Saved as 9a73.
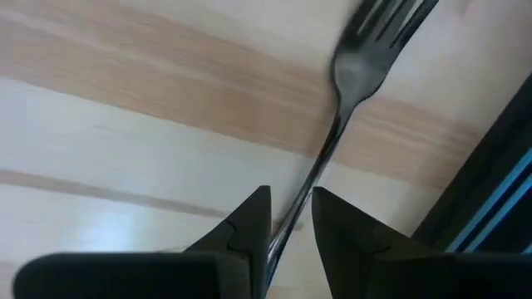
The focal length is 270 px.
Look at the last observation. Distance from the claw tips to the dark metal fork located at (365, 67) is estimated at 6 centimeters.
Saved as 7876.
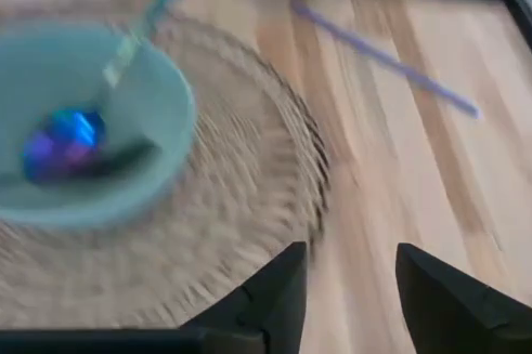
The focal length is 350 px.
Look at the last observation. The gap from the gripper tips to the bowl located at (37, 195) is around 25 centimeters.
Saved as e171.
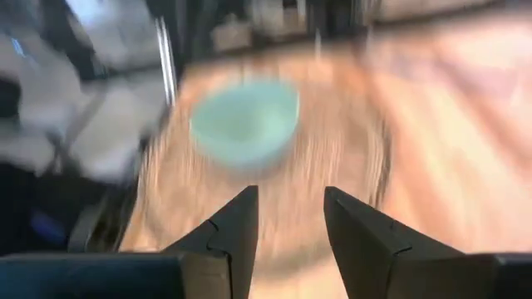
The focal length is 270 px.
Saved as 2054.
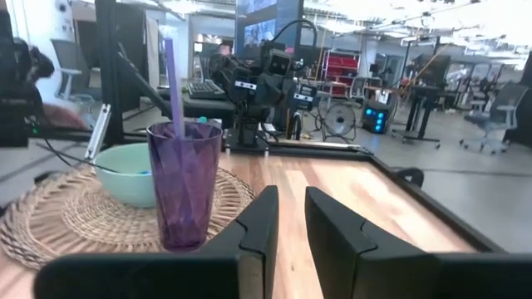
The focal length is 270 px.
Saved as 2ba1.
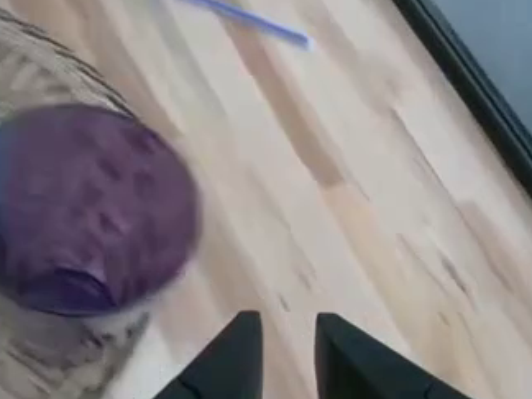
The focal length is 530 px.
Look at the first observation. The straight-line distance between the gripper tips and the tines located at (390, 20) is 8 centimeters.
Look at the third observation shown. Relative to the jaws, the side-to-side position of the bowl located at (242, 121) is 5 centimeters left.
